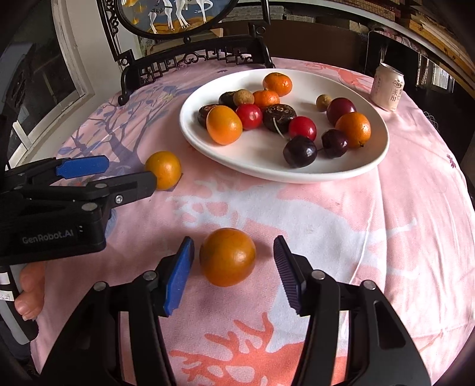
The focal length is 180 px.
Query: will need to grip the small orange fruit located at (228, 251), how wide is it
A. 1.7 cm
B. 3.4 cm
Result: B
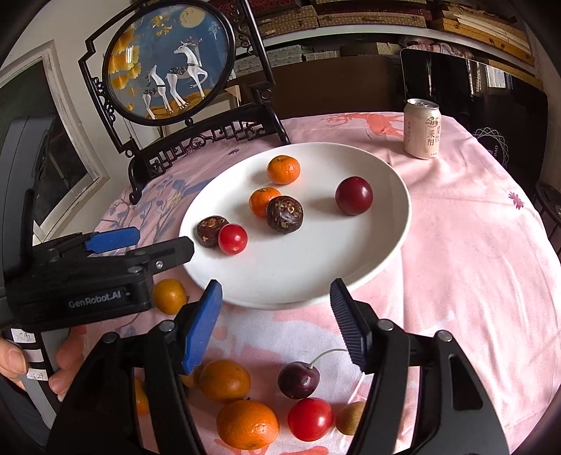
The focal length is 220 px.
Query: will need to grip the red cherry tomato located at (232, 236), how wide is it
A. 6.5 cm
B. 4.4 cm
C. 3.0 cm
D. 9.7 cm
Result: C
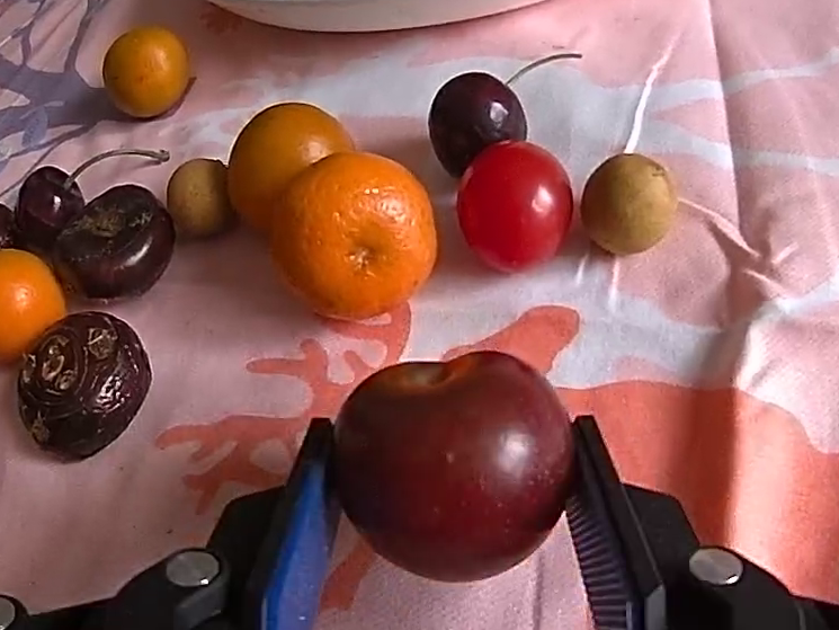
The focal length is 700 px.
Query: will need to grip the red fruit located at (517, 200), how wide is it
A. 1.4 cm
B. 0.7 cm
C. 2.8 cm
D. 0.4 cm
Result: C
